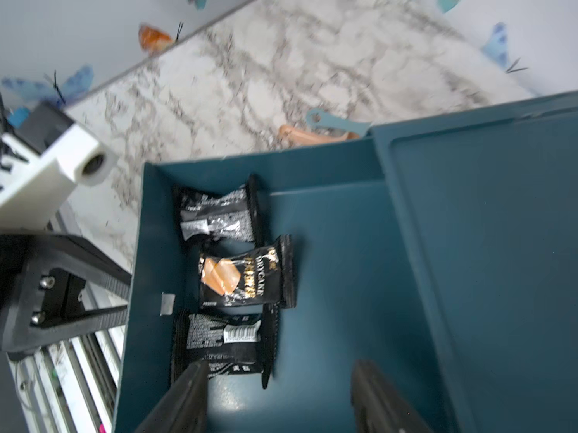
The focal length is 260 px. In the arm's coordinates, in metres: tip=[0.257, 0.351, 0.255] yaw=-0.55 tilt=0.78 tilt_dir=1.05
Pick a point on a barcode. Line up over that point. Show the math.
Barcode: pixel (235, 333)
Going straight down, the gripper lands at: (279, 350)
Gap right in the picture ≈ -0.031 m
Gap up in the picture ≈ 0.011 m
Picture right, in the arm's axes = (cos(yaw), sin(yaw)) = (cos(-0.55), sin(-0.55)) = (0.853, -0.523)
Picture up, in the arm's axes = (-sin(yaw), cos(yaw)) = (0.523, 0.853)
Move = gap right · picture right + gap up · picture up = -0.031 · (0.853, -0.523) + 0.011 · (0.523, 0.853) = (-0.021, 0.026) m
New position = tip + move = (0.257, 0.351) + (-0.021, 0.026) = (0.236, 0.377) m
Distance to move = √((-0.021)² + 0.026²) = 0.033 m
Lined up before moving (within 0.02 m)? 0.033 ≥ 0.02, so no
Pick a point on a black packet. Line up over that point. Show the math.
Black packet: pixel (253, 278)
Going straight down, the gripper lands at: (279, 350)
Gap right in the picture ≈ -0.020 m
Gap up in the picture ≈ 0.048 m
Picture right, in the arm's axes = (cos(yaw), sin(yaw)) = (cos(-0.55), sin(-0.55)) = (0.853, -0.523)
Picture up, in the arm's axes = (-sin(yaw), cos(yaw)) = (0.523, 0.853)
Move = gap right · picture right + gap up · picture up = -0.020 · (0.853, -0.523) + 0.048 · (0.523, 0.853) = (0.008, 0.051) m
New position = tip + move = (0.257, 0.351) + (0.008, 0.051) = (0.265, 0.402) m
Distance to move = √(0.008² + 0.051²) = 0.052 m
Lined up before moving (within 0.02 m)? 0.052 ≥ 0.02, so no
